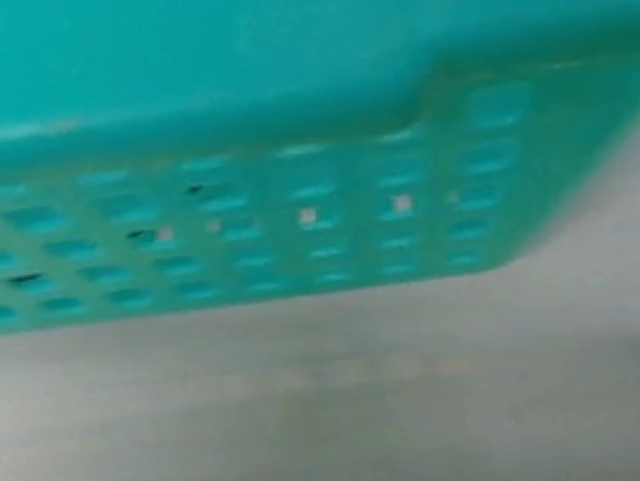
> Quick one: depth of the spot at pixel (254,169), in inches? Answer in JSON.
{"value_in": 4.0}
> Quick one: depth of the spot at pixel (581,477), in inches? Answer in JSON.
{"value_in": 5.7}
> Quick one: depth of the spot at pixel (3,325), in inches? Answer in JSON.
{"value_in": 6.1}
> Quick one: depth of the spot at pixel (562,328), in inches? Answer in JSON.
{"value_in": 6.2}
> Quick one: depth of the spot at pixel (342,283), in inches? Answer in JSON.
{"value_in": 6.0}
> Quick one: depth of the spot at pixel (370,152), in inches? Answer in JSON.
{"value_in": 4.0}
